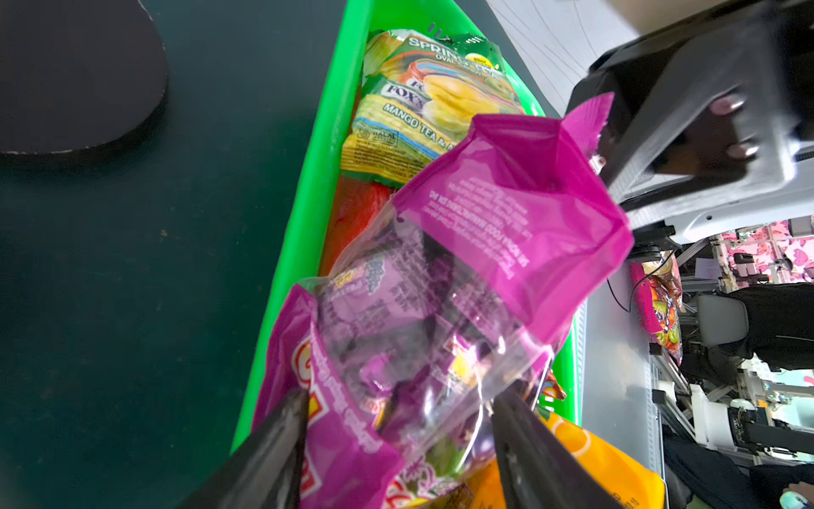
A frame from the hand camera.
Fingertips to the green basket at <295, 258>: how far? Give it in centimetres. 7.5
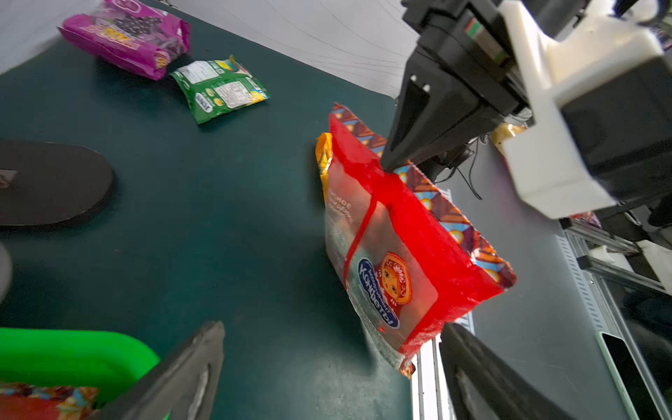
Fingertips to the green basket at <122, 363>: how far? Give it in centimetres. 20.6
